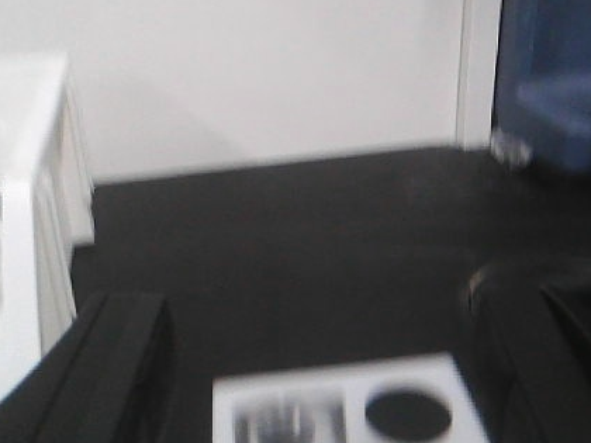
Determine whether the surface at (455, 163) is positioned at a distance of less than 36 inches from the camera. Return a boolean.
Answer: True
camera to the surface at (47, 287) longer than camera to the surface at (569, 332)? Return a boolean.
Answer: True
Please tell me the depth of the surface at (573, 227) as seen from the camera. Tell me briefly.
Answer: Around 17.9 inches.
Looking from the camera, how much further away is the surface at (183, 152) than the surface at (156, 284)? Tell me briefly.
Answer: Roughly 5.1 inches.
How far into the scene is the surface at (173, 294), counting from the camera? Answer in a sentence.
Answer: It's roughly 16.3 inches from the lens.
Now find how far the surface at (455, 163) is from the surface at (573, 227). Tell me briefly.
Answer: Close to 4.6 inches.
